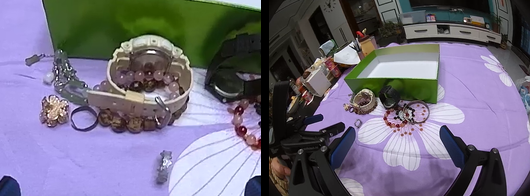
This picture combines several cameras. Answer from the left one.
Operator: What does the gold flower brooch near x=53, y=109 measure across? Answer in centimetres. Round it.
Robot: I'd estimate 2 centimetres.
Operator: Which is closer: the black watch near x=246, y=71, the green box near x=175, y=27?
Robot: It's the green box.
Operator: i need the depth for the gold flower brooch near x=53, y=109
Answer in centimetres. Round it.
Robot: Maybe 20 centimetres.
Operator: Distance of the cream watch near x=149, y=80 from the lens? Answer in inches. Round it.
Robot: That's 9 inches.
